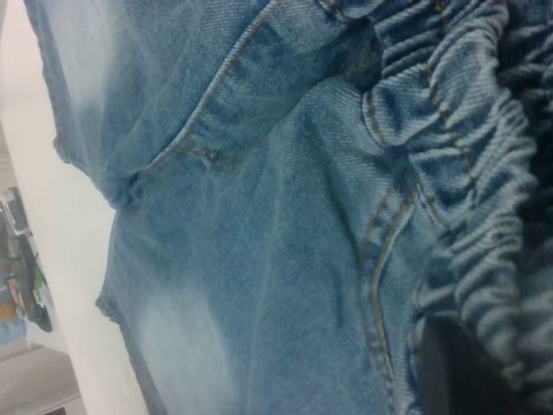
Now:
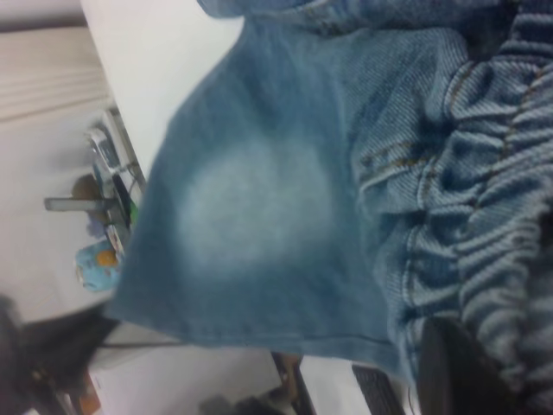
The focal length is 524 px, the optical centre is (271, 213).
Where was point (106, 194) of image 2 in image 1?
[11, 250]
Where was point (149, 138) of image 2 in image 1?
[57, 262]
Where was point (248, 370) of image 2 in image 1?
out of view
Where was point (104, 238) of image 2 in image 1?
[5, 288]
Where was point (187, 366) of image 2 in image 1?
out of view
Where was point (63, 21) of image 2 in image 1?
out of view
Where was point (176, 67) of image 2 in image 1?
[90, 228]
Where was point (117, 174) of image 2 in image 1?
[23, 236]
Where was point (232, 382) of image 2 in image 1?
out of view
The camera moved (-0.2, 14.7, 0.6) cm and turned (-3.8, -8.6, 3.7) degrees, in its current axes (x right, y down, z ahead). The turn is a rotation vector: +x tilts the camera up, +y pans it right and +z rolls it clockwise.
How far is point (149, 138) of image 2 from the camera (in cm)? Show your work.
In image 1: (57, 262)
Lens distortion: small
Corrected for the turn = (57, 262) rotated by (3.8, 8.6, -3.7) degrees = (147, 236)
Shift in y = 236 − 138 = 98 px
Pixels from centre = 236 − 213 = 23 px
Depth = (focal length × move down − pixels from centre × move ahead) / shift = (524 × 14.7 − 23 × 0.6) / 98 = (7702.8 − 13.8) / 98 = 7689 / 98 = 78.5 cm
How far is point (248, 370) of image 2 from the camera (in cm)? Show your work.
In image 1: out of view, so can't triangulate
Depth ≈ 321.8 cm
